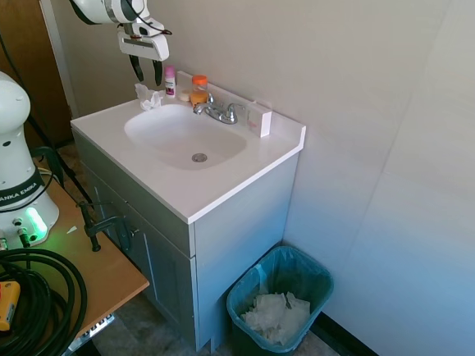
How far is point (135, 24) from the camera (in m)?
0.964
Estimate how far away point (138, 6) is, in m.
0.894
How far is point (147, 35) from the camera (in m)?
0.966
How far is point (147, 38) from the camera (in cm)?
97.9
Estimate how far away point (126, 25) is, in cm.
97.4
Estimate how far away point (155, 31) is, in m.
0.966
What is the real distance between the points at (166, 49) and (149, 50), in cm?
5.6
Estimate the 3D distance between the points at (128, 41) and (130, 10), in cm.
19.9
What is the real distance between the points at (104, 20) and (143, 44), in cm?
15.1
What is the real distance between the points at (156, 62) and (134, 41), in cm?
9.6
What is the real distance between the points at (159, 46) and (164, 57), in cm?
3.9
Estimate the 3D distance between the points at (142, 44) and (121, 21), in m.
0.134
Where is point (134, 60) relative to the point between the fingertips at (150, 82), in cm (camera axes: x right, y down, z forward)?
-4.8, -6.8, -3.1
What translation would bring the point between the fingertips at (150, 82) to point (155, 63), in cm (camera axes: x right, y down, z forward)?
3.7, -4.2, -8.3
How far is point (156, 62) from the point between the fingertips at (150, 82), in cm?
10.6
